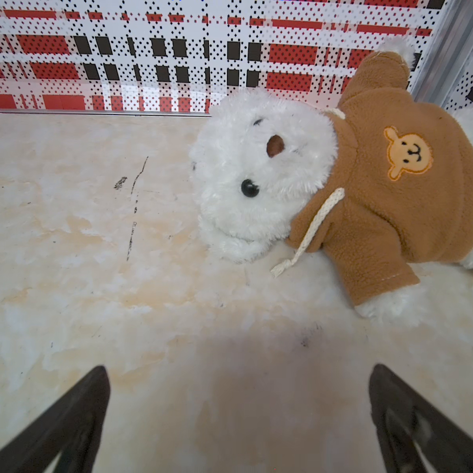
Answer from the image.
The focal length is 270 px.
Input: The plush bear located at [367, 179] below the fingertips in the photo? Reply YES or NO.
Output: NO
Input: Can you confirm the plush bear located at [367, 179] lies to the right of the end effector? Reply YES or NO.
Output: YES
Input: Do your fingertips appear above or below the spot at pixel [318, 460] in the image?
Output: above
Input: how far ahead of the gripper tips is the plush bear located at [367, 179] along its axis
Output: approximately 122 millimeters
